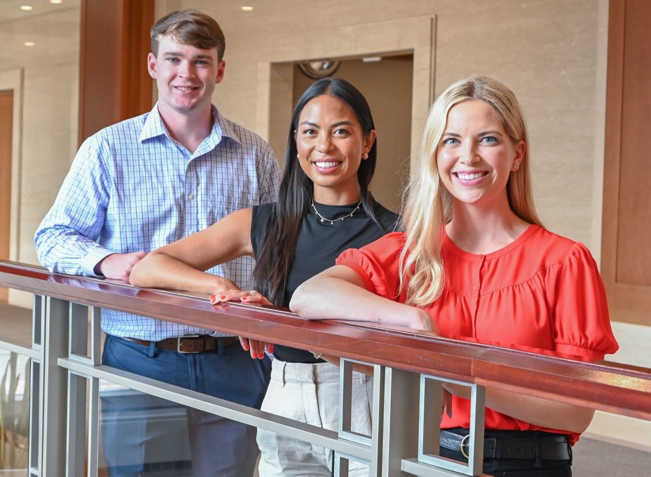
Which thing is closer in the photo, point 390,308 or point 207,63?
point 390,308

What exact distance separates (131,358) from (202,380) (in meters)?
0.31

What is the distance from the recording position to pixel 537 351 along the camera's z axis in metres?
0.92

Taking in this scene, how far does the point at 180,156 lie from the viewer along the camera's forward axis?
7.79ft

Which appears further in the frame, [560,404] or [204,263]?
[204,263]

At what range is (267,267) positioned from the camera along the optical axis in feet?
6.26

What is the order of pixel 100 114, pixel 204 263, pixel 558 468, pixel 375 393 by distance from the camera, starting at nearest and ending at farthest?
pixel 375 393, pixel 558 468, pixel 204 263, pixel 100 114

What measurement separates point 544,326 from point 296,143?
90cm

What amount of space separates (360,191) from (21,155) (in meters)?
6.07

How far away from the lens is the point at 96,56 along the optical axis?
6312 mm

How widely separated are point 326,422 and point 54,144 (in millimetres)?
6093

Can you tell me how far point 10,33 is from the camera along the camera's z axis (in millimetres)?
7230

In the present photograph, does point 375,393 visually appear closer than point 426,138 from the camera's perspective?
Yes

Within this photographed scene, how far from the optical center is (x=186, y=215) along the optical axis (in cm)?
234

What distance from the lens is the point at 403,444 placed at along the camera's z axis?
104 centimetres

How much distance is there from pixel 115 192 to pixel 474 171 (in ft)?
3.91

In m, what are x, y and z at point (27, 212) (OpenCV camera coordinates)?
(-2.87, -0.25, 7.20)

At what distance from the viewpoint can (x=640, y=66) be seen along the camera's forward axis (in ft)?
14.1

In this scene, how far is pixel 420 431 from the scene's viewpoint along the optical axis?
1.01 m

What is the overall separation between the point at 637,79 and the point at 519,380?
393 cm

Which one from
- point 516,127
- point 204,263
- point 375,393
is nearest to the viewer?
point 375,393

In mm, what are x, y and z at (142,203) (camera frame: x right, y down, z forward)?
(-561, -106, 2299)

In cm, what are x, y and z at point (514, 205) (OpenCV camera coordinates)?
(41, -7, 164)
